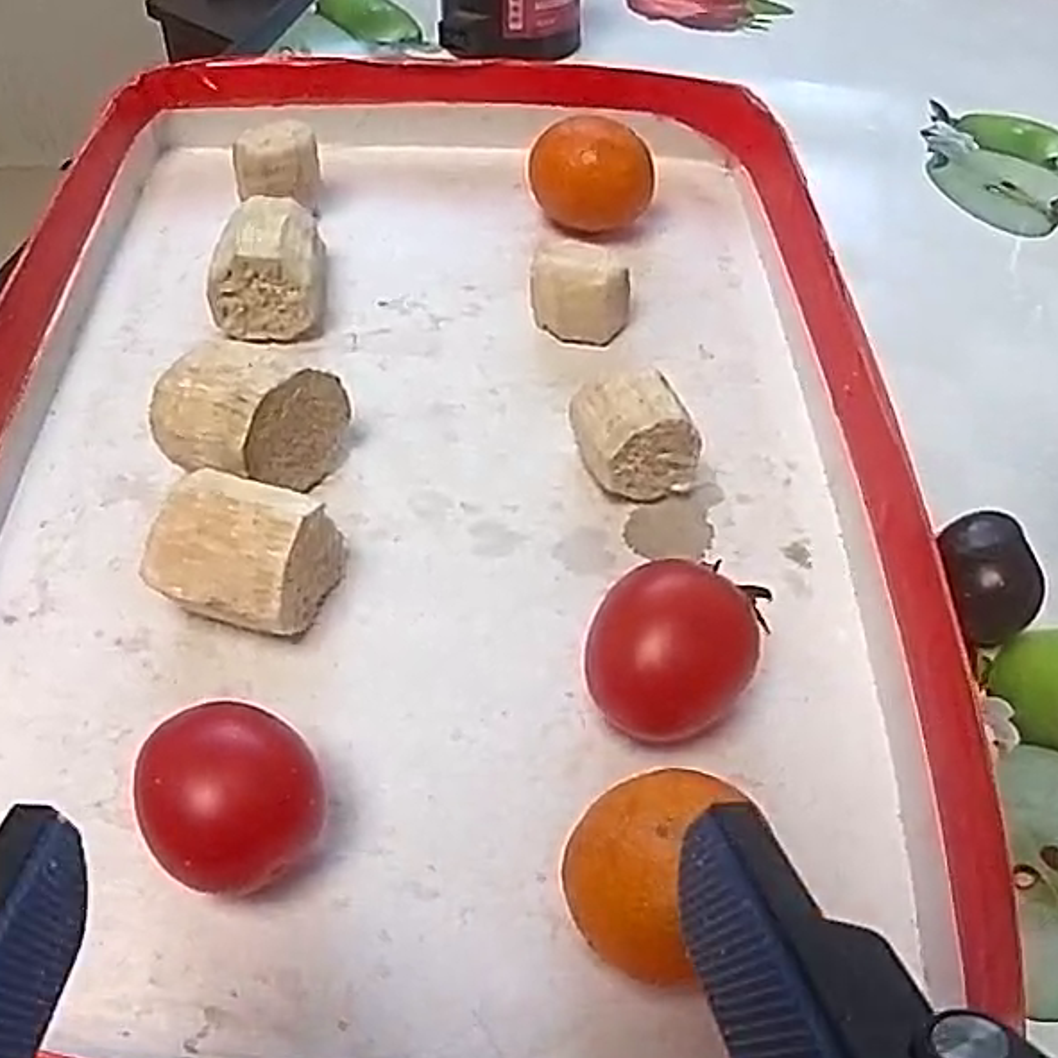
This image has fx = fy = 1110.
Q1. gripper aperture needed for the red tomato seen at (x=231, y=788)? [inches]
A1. About 1.2 inches

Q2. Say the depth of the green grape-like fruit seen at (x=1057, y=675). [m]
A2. About 0.206 metres

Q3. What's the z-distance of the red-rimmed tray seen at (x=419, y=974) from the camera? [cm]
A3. About 17.7 centimetres

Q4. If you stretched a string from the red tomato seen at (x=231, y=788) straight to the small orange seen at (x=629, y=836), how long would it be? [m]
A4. About 0.063 metres

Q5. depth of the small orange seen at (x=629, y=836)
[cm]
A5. About 16.2 centimetres

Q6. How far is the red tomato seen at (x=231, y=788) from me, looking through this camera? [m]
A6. About 0.172 metres

